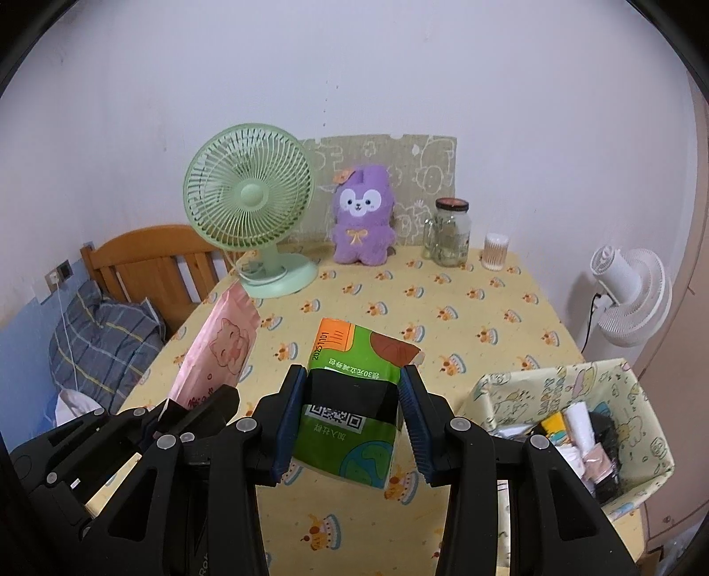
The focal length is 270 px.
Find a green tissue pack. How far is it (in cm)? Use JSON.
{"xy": [354, 398], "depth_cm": 10.6}
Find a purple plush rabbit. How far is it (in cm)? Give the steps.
Position in the image: (364, 217)
Endpoints: (335, 215), (392, 215)
Span in pixels = 392 − 335 = 57 px
Real span ≈ 12.3 cm
Distance from the camera = focal length × real span / span in pixels = 270 × 12.3 / 57 = 58.3 cm
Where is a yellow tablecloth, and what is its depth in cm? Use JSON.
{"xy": [465, 310], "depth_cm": 43.8}
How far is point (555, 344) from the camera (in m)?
0.343
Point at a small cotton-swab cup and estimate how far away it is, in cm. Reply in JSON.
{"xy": [496, 251], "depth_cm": 52.4}
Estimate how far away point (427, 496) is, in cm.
20.5
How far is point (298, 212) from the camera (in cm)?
44.3
